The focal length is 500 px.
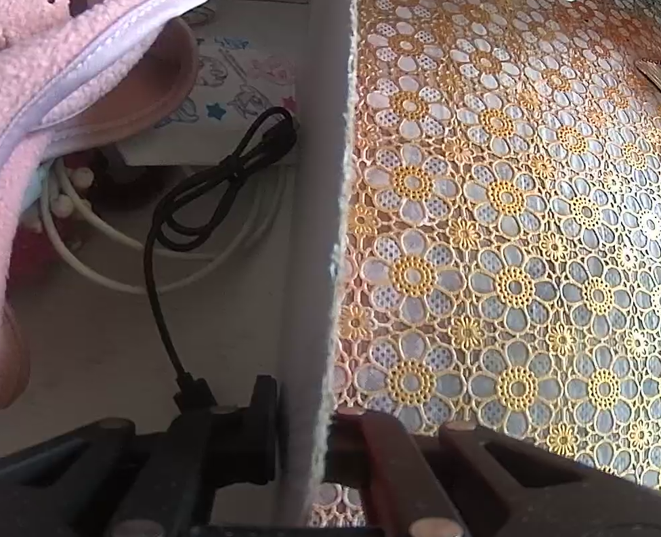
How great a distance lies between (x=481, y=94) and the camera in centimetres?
25.2

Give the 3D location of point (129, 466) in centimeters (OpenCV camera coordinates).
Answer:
(-3.3, 3.2, 7.3)

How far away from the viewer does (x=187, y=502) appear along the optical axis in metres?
0.059

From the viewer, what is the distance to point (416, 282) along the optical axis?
0.699 ft

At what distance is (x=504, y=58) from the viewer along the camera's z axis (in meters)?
0.263

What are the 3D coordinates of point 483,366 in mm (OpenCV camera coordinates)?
(65, 41, 200)

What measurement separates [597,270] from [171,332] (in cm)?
19.3

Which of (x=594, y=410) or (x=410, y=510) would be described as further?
(x=594, y=410)

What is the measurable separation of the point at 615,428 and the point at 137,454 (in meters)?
0.201

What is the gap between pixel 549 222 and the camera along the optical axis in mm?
226

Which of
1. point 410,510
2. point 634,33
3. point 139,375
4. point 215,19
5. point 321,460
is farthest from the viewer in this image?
point 634,33

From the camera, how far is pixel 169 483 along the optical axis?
2.47 inches

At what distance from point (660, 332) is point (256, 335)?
0.635 feet

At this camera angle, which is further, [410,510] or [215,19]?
[215,19]

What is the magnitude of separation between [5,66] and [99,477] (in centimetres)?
9.3

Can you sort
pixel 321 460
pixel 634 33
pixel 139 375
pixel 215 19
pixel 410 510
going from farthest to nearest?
pixel 634 33
pixel 215 19
pixel 139 375
pixel 321 460
pixel 410 510

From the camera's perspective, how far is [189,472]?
67mm

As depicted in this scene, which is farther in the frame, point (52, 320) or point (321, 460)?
point (52, 320)

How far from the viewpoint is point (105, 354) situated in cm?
16.3

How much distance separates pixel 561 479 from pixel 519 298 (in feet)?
0.505

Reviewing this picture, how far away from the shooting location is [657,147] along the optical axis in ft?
0.804

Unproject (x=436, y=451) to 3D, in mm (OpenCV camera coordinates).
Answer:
(19, 32, 82)

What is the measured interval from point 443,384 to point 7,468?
167 millimetres
